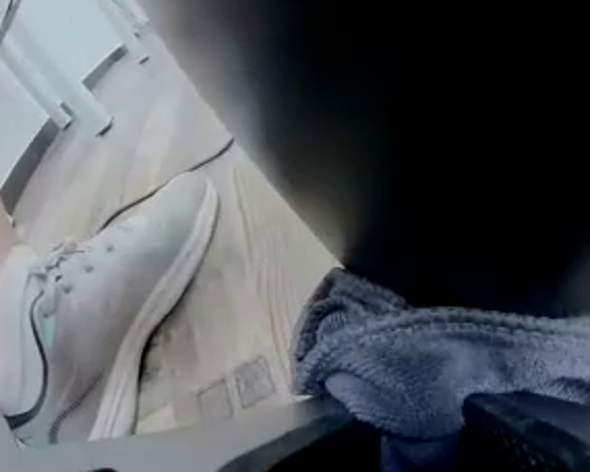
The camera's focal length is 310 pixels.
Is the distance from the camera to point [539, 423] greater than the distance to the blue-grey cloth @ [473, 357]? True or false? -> false
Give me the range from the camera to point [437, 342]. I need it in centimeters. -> That's 7.8 cm.
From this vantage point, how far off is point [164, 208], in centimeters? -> The camera is 31.7 cm from point [164, 208].
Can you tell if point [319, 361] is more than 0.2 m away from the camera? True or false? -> false
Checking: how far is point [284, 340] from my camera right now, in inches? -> Depth: 9.0 in.
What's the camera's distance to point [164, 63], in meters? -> Depth: 1.053 m.
